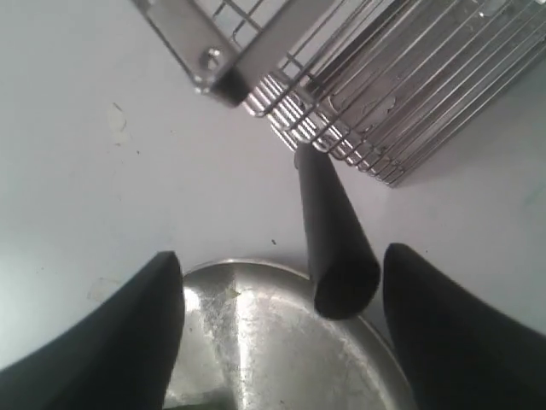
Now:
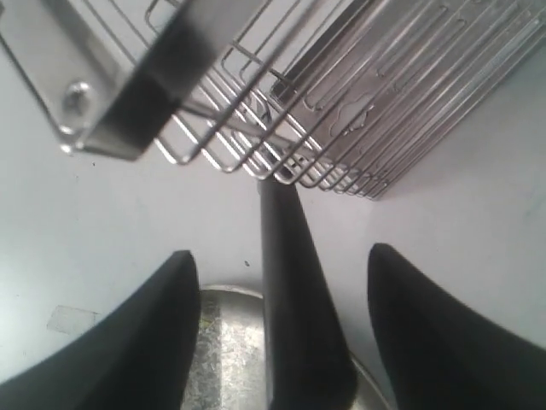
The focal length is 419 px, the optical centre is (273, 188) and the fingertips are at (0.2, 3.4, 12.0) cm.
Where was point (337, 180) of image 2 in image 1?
[361, 158]
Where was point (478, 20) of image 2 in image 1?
[484, 29]
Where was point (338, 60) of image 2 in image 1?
[361, 67]
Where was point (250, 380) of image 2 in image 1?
[273, 345]
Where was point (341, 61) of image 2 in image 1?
[363, 68]
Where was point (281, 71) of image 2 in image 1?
[313, 74]
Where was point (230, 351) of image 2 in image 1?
[256, 319]
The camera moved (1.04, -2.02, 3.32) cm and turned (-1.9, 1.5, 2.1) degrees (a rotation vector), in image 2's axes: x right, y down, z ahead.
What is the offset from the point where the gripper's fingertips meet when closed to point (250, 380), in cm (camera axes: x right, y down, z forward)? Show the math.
Match in image 1: (273, 345)
Lens distortion: small
Corrected for the turn = (273, 345) rotated by (1.9, -1.5, -2.1) degrees = (268, 329)
Parallax in y = 329 − 380 = -51 px
Pixels from centre = 329 − 188 = 141 px
Depth = (focal length × move down − pixels from centre × move ahead) / parallax = (419 × (-2.02) − 141 × 3.32) / (-51) = (-846.38 − 468.12) / (-51) = -1314.5 / (-51) = 25.8 cm
Right of the camera ≈ -1.4 cm
Down from the camera ≈ 11.6 cm
From the fingertips = (right, down, depth) − fingertips = (-1.4, 11.6, 25.8) − (0.2, 3.4, 12.0) = (-1.6, 8.2, 13.8) cm
Between the fingers? no
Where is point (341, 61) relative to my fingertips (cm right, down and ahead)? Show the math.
Match in image 1: (363, 68)
Lens distortion: small, but there's too little parallax to triangulate reliably
Estimated depth ≈ 27.7 cm
Right of the camera = (x − centre x) × depth / focal length = (341 − 273) × 27.7 / 419 = 4.5 cm
Down from the camera = (y − centre y) × depth / focal length = (61 − 188) × 27.7 / 419 = -8.4 cm
From the fingertips = (right, down, depth) − fingertips = (4.5, -8.4, 27.7) − (0.2, 3.4, 12.0) = (4.3, -11.8, 15.7) cm
Between the fingers? no
